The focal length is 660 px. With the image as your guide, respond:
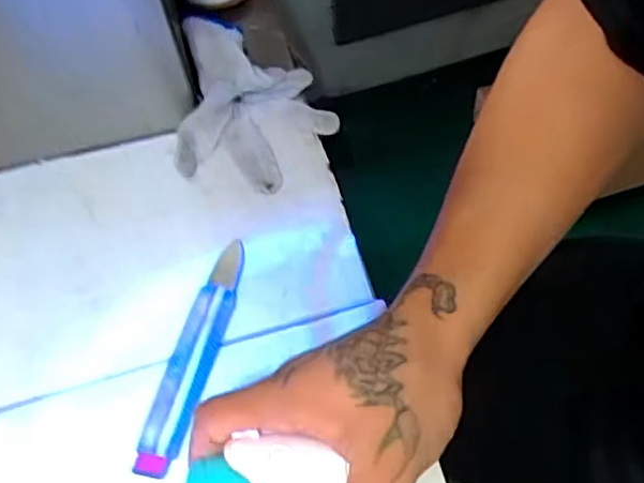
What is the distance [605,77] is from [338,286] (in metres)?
0.215

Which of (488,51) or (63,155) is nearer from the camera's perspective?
(63,155)

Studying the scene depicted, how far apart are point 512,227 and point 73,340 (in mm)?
303

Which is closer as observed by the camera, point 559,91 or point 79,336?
point 559,91

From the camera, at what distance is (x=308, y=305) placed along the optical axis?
0.450 meters

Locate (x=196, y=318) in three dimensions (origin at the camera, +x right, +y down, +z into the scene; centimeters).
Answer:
(-8.3, 5.1, 43.5)

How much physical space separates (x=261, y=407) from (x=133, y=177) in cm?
26.9

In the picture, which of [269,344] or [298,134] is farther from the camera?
[298,134]

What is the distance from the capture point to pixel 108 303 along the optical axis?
465 mm

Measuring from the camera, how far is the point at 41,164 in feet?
1.726

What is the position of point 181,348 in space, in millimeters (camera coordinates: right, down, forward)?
(-90, 69, 424)

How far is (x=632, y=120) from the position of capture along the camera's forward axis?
339mm

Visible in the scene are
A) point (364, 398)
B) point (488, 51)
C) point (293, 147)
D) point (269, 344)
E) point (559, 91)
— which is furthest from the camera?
point (488, 51)

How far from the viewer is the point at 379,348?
0.310 metres

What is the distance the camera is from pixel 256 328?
0.440 m

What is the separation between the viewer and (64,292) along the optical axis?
46.5 centimetres

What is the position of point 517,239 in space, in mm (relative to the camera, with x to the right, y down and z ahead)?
(103, -1, 342)

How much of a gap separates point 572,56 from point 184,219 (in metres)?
0.290

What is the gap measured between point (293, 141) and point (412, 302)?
0.770 ft

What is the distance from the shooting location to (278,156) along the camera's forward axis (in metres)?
0.512

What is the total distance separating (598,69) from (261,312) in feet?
0.832

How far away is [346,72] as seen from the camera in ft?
4.487

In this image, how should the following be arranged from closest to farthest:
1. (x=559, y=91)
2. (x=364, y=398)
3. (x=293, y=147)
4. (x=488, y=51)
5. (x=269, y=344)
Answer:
(x=364, y=398), (x=559, y=91), (x=269, y=344), (x=293, y=147), (x=488, y=51)
